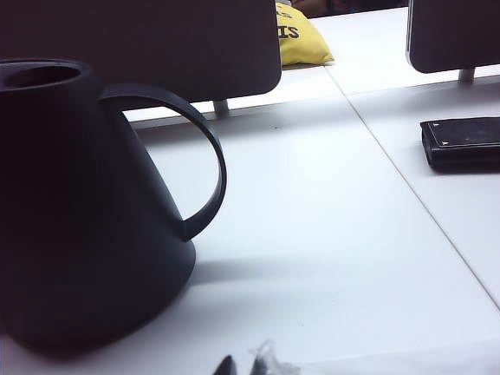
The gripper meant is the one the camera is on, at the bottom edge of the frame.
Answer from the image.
Input: In this wrist-cam shot, is the flat black case at column 489, row 141 right of the fingers?
A: No
B: Yes
Output: B: Yes
Input: The flat black case at column 489, row 141 — how far ahead of the fingertips along the approach axis?
A: 0.075 metres
B: 0.157 metres
C: 0.332 metres
D: 0.035 metres
Output: C: 0.332 metres
